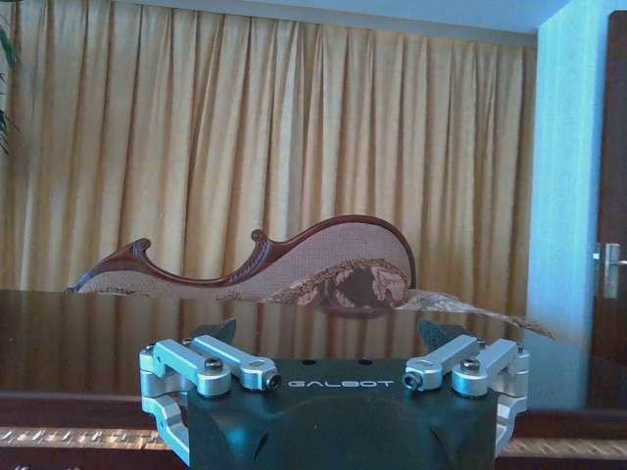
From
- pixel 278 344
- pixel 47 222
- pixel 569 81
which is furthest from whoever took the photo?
pixel 47 222

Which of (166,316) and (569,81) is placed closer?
(166,316)

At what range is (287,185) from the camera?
239.9 cm

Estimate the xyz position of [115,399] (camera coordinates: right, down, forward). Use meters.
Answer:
(-0.152, 0.127, 0.296)

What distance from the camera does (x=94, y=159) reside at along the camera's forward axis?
2.334m

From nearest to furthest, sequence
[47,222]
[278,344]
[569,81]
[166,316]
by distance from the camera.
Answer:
[278,344], [166,316], [569,81], [47,222]

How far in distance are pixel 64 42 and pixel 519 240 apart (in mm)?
3185

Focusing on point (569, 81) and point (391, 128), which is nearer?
point (569, 81)

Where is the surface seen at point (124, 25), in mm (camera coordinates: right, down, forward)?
(-1151, -1316, 2357)

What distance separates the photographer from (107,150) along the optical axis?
92.23 inches

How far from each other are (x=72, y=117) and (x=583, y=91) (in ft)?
9.225

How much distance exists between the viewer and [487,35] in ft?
8.291

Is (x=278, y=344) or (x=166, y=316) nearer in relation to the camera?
(x=278, y=344)

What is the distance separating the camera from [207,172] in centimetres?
242.4

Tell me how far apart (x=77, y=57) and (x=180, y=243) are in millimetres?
1307

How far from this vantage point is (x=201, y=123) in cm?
240.1

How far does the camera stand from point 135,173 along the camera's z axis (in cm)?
237.0

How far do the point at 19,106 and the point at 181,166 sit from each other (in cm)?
103.3

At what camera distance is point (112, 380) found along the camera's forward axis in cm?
32.7

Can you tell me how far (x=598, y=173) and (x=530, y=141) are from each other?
968mm

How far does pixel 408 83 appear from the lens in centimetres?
254.7

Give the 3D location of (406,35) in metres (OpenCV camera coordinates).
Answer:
(0.643, -1.353, 2.551)

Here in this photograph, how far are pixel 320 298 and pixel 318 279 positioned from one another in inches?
3.30
